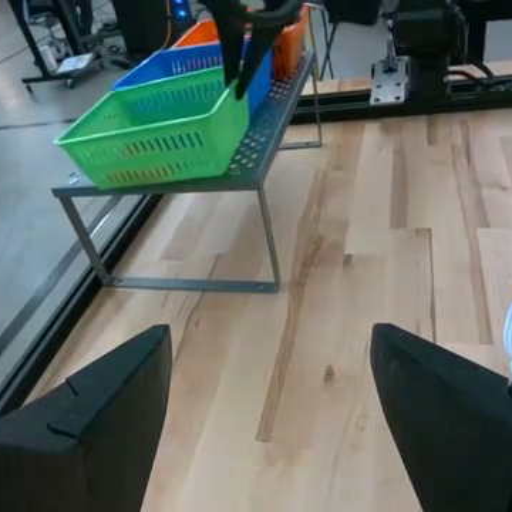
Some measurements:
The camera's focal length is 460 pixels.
camera to the green tray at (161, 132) distance pls
a) 88 millimeters b) 374 millimeters c) 142 millimeters d) 231 millimeters

b

Test item: indicate whether the green tray is located left or right of the gripper.
a) left b) right

a

in gripper frame, up/down to the green tray?
a) down: 25 millimeters b) up: 25 millimeters

b

Fingertips: closer than 400 millimeters to the grey stand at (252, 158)?
a) Yes b) No

a

